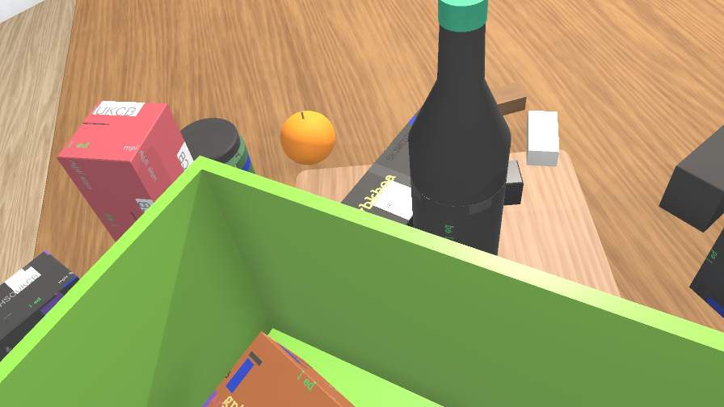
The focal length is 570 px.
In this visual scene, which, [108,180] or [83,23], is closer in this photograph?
[108,180]

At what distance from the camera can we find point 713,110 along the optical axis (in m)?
0.687

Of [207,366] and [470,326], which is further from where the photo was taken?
[207,366]

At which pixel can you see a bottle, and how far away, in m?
(460,138), 0.392 m

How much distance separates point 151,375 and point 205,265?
0.280 ft

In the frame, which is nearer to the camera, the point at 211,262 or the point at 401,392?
the point at 211,262

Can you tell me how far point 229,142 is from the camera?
59.5 cm

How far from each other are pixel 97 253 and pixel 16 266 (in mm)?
1185

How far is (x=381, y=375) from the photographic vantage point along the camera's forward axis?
0.499 metres

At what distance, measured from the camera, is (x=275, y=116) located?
2.512 feet

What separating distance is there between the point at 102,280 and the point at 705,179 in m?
0.523

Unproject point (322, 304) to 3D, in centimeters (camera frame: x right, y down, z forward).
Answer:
(-3.1, 7.9, 45.1)

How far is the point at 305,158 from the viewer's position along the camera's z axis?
662 millimetres

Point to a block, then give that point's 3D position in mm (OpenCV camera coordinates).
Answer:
(542, 138), at (204, -73, 645)

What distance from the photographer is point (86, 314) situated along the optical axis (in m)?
0.334

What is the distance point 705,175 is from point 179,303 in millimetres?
485

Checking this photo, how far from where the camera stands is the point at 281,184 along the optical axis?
37.0cm

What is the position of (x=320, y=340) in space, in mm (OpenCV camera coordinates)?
(-37, 122, 510)

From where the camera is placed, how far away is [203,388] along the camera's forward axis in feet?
1.543
